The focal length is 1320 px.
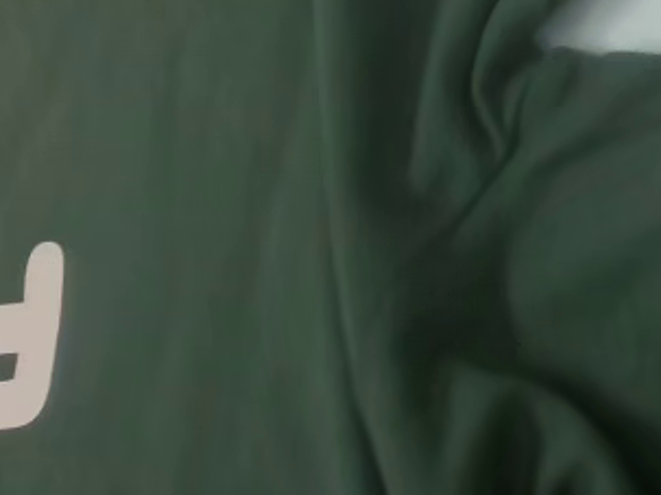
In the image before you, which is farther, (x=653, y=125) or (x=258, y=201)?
(x=258, y=201)

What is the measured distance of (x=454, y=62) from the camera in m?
0.27

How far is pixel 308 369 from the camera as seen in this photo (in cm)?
27.6

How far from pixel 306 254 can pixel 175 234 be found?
0.04 meters

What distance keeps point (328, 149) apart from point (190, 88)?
6.1 centimetres

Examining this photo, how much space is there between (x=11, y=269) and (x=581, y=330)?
160 millimetres

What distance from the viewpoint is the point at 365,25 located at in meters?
0.28

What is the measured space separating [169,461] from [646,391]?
0.11 m

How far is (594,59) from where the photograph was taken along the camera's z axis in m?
0.26

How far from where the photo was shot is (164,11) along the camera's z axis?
33.6 centimetres

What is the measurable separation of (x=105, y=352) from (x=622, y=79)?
135 millimetres

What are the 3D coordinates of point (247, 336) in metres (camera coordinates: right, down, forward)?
(-0.018, 0.020, 0.289)

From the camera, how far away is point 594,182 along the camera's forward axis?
0.823 ft

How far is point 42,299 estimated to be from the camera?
1.084 feet

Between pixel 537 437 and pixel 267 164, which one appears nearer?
pixel 537 437

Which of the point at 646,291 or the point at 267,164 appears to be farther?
the point at 267,164

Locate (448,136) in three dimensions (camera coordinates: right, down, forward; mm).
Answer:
(24, -22, 267)

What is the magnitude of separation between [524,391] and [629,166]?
47 mm

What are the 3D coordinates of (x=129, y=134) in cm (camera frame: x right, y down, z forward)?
(-4.9, -2.7, 33.0)

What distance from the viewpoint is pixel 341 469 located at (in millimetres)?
261

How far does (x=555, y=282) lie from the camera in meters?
0.25
